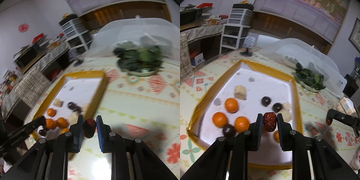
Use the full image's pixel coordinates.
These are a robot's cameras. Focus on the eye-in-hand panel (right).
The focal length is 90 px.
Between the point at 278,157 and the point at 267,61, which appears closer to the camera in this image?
the point at 278,157

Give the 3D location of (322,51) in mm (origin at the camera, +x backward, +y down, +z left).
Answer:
(-1282, -742, -1002)

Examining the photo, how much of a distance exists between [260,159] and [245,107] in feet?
0.439

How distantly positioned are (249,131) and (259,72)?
0.291 meters

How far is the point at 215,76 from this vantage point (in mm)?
258

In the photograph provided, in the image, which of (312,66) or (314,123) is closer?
(314,123)

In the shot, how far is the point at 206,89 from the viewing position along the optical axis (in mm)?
207

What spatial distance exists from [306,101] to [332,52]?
4.879 feet

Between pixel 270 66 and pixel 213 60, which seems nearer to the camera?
pixel 213 60

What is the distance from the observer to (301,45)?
0.516 m

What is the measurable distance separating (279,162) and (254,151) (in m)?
0.061

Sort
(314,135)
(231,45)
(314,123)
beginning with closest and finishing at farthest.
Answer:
1. (314,135)
2. (314,123)
3. (231,45)

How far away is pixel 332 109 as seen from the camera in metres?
0.134

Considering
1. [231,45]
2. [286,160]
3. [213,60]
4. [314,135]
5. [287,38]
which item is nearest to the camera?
[286,160]

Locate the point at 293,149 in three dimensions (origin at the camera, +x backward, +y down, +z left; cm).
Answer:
(-6.0, 5.2, -2.1)

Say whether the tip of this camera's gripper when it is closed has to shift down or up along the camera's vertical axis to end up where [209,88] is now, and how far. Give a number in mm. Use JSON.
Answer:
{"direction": "up", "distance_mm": 45}

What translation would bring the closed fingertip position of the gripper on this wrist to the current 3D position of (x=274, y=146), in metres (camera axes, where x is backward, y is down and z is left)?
(-0.030, 0.085, -0.010)

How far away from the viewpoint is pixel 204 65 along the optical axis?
28.5 cm

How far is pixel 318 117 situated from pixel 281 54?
0.427 meters

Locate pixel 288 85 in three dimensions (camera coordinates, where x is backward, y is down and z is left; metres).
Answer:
(-0.356, -0.019, -0.081)

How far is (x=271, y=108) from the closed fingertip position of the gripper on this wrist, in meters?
0.108

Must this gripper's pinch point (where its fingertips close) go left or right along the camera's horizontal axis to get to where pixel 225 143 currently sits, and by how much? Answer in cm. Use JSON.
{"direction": "left", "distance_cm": 4.2}

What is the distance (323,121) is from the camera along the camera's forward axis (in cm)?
27.0

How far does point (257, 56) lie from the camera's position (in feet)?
1.576

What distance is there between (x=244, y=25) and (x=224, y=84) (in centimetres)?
137.8

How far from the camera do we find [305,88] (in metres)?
0.404

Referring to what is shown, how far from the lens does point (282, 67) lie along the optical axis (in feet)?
1.602
